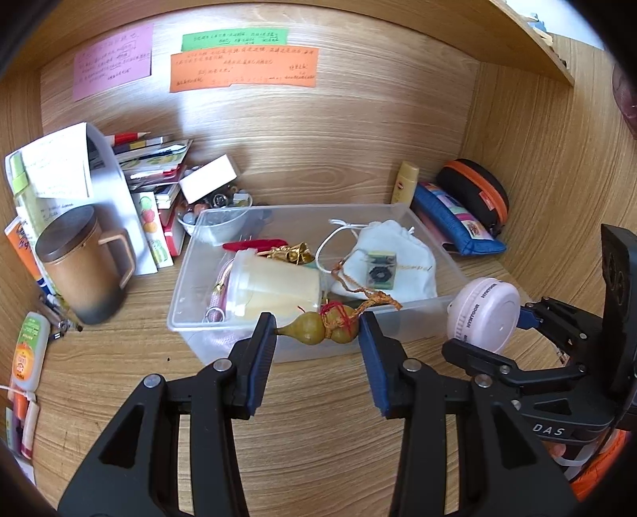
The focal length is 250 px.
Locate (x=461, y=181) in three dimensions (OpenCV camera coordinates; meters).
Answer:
(0.246, -0.131, 0.355)

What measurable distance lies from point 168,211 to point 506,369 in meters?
0.356

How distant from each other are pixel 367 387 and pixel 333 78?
393mm

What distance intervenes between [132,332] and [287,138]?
1.093ft

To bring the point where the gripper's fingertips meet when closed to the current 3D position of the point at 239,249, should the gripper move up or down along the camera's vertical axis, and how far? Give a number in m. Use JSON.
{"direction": "up", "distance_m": 0.043}

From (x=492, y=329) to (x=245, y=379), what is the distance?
0.498 feet

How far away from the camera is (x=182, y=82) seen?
0.754 ft

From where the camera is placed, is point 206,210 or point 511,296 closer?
point 511,296

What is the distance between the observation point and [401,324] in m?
0.202

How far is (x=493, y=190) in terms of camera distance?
12.22 inches

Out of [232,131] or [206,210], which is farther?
[232,131]

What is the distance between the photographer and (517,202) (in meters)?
0.307

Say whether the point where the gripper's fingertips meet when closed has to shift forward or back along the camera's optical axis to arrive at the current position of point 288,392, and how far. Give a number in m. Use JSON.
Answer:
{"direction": "forward", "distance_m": 0.056}

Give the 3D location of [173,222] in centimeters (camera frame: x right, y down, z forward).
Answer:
(-18.3, -4.4, 26.8)

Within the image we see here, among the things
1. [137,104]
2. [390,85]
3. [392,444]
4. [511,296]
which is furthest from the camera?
[390,85]

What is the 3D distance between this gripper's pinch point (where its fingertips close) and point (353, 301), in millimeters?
92

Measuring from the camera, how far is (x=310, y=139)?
34.7cm

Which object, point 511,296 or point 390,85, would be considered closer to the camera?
point 511,296

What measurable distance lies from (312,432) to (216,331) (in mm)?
112

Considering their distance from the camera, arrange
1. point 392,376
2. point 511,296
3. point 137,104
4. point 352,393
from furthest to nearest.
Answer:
point 137,104, point 352,393, point 511,296, point 392,376

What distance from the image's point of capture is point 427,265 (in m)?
0.215

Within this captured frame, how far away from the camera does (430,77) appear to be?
0.306m

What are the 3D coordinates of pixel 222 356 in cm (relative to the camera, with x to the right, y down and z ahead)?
(-8.1, 8.4, 18.4)

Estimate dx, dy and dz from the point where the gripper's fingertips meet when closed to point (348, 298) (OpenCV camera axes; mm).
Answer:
(28, 2, 87)

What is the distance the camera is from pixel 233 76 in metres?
0.250

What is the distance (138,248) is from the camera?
24.4 centimetres

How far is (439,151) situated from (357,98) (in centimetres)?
20.6
